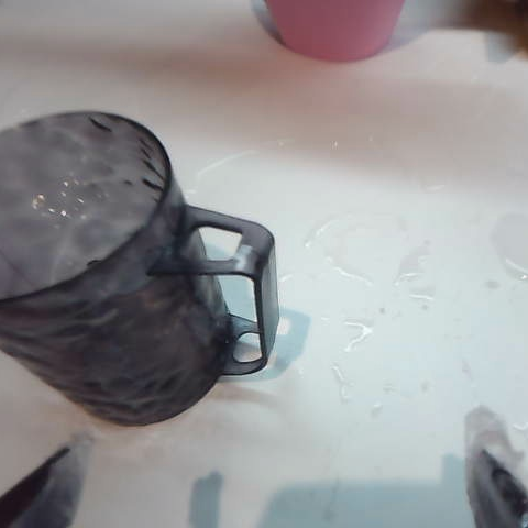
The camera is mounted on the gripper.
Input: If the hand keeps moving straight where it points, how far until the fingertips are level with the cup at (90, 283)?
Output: 45 mm
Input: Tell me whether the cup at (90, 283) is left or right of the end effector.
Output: left
